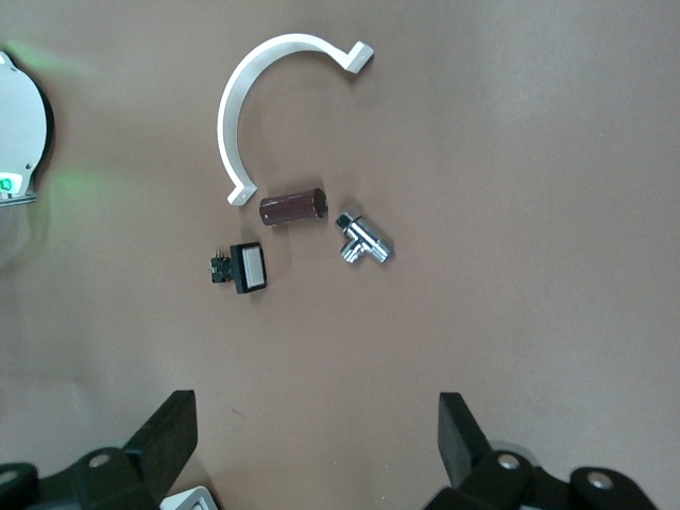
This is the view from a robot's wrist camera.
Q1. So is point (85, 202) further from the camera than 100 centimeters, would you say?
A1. No.

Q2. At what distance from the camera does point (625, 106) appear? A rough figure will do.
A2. About 31 centimeters.

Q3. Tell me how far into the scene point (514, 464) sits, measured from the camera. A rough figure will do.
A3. About 10 centimeters.

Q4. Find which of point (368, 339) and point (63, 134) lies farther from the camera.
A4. Point (63, 134).

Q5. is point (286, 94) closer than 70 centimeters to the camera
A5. Yes.

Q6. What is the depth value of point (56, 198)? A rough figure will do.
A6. About 55 centimeters.

